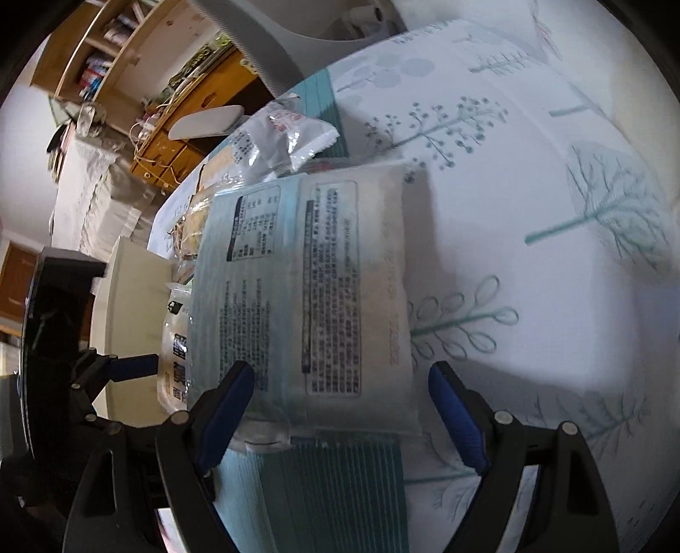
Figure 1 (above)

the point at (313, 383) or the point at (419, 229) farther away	The point at (419, 229).
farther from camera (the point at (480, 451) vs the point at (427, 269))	The point at (427, 269).
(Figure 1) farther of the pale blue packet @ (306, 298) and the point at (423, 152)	The point at (423, 152).
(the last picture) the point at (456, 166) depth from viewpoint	0.136 m.
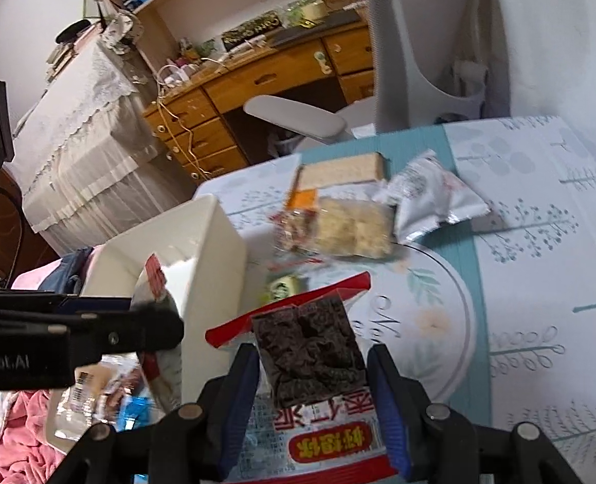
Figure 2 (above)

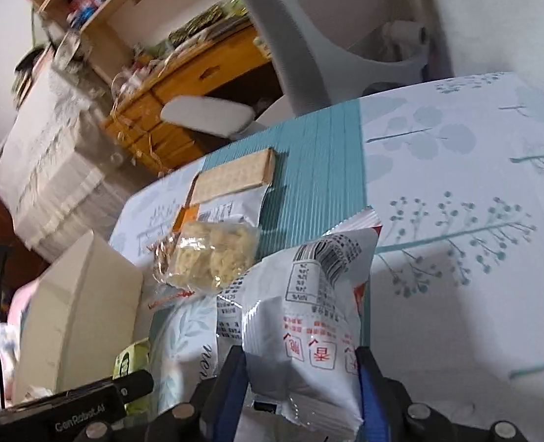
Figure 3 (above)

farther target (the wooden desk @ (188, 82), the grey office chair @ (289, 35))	The wooden desk.
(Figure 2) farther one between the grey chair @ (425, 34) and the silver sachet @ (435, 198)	The grey chair.
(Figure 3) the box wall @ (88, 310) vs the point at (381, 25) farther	The point at (381, 25).
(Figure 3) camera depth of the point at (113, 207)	1.453 m.
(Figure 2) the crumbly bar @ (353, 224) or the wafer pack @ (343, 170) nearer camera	The crumbly bar.
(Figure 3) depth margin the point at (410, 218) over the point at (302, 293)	0.100 m.
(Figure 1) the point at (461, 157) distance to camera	0.135 m.
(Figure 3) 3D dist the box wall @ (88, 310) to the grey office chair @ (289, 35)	0.375 m.
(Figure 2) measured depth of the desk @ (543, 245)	0.240 m.
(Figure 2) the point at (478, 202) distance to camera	0.258 m.
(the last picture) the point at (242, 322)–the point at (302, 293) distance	0.026 m.
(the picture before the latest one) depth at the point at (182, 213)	0.379 m.
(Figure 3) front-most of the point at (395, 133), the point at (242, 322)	The point at (242, 322).
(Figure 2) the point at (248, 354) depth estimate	0.109 m.
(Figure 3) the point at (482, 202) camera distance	0.182 m.
